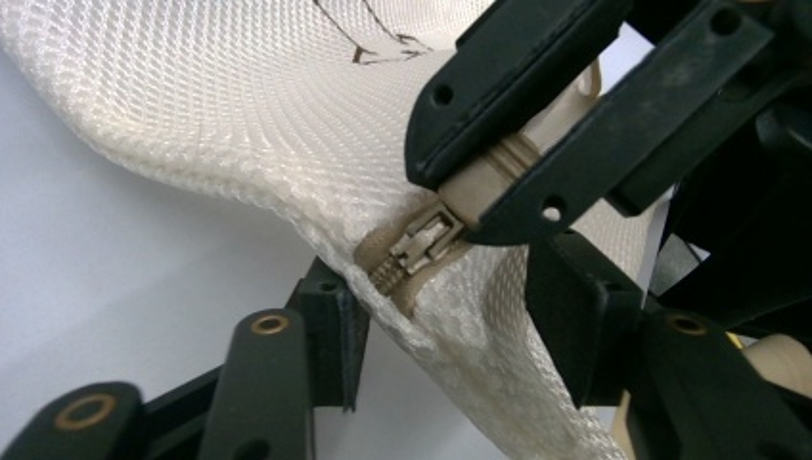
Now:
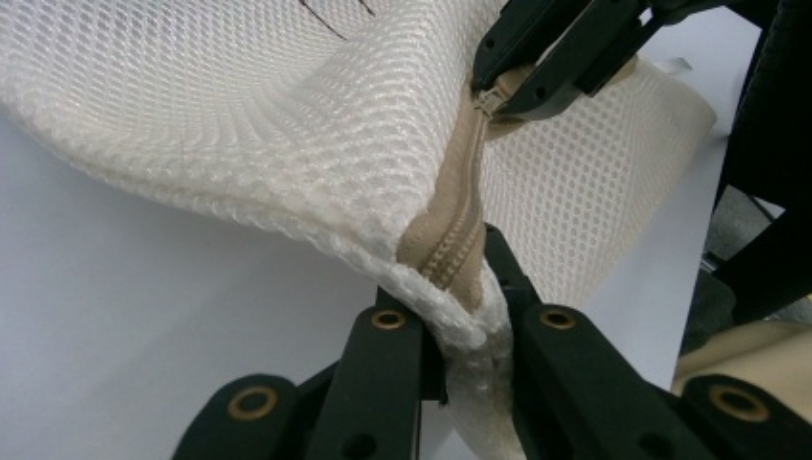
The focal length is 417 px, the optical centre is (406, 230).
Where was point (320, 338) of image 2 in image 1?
hidden
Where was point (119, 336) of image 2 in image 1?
[123, 287]
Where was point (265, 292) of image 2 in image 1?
[266, 262]
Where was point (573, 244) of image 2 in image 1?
hidden
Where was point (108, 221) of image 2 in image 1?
[116, 178]
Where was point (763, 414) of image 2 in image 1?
on the gripper
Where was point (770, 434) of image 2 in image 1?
on the gripper
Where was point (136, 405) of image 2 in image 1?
[139, 353]
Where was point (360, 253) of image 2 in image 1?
moved
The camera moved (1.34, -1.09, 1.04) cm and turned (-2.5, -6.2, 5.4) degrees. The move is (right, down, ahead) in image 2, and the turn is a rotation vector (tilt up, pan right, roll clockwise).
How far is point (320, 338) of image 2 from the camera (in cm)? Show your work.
In image 1: hidden, so can't triangulate
Estimated depth ≈ 12.2 cm
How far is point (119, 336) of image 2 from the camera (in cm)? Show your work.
In image 1: (123, 287)
Lens distortion: small
Corrected for the turn = (123, 287) rotated by (2.5, 6.2, -5.4) degrees = (191, 288)
Parallax in x = 191 - 119 = 72 px
Pixels from centre = 191 - 406 = -215 px
Depth = (focal length * move right - pixels from centre * move ahead) / parallax = (417 * 1.34 - (-215) * 1.04) / 72 = (558.78 - (-223.6)) / 72 = 782.38 / 72 = 10.9 cm
